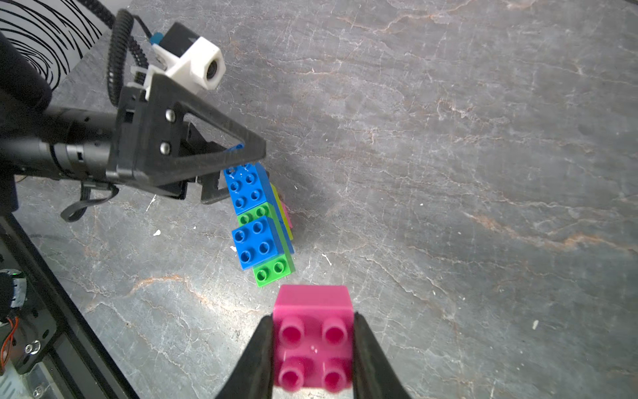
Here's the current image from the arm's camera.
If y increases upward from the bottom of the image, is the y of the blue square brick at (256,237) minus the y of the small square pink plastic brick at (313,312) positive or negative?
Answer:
positive
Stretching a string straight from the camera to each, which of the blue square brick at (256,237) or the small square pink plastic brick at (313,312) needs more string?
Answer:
the blue square brick
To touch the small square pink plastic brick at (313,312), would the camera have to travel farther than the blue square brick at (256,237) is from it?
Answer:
no
